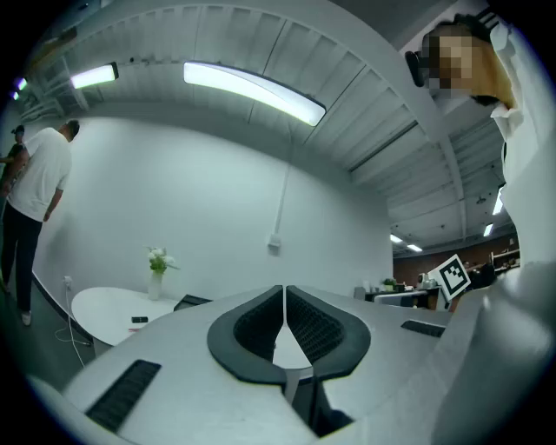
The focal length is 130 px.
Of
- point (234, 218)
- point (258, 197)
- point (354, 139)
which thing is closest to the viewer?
point (234, 218)

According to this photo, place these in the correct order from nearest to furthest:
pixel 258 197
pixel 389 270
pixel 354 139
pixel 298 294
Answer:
pixel 298 294
pixel 258 197
pixel 354 139
pixel 389 270

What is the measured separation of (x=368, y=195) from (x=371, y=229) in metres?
0.564

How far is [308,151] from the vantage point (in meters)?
1.532

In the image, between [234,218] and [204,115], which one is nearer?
[234,218]

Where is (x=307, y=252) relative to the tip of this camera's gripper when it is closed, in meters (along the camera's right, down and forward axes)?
(0.224, 0.215, 1.036)

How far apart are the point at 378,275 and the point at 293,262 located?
4.339ft

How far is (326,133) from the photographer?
4.352 ft

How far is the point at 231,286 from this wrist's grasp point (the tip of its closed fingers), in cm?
91.4

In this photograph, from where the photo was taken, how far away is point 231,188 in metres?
1.037

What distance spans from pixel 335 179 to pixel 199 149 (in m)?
1.568

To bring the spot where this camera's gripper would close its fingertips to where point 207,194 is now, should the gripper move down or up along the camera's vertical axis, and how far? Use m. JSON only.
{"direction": "up", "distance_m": 0.277}

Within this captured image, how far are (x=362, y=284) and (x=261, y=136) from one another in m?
2.019

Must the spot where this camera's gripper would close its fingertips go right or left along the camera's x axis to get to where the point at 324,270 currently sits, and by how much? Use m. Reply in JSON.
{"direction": "right", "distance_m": 0.400}

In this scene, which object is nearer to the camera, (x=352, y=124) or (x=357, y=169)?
(x=352, y=124)

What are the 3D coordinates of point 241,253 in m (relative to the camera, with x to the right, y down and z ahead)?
(-0.291, 0.230, 0.939)

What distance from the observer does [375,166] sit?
142.8 cm

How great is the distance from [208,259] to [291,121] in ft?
5.236

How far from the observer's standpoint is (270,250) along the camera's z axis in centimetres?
102.6

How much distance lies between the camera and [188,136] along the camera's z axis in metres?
0.989

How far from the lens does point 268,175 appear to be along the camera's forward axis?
1.208 m

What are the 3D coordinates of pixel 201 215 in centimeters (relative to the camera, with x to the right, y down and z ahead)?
(-59.7, -5.5, 89.3)

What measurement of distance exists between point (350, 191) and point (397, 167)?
83.6 centimetres

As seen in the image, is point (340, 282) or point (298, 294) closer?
point (298, 294)

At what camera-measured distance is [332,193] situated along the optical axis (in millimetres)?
1479

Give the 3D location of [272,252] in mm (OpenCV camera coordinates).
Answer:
(-70, 240, 1030)

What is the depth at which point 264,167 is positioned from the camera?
121.3cm
